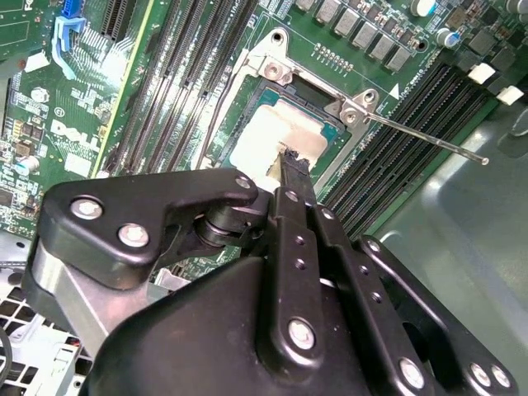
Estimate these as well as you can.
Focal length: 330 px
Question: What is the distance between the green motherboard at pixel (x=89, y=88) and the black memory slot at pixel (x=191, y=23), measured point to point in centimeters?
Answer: 6.3 centimetres

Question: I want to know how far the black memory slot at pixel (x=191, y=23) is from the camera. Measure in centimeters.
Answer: 14.8 centimetres

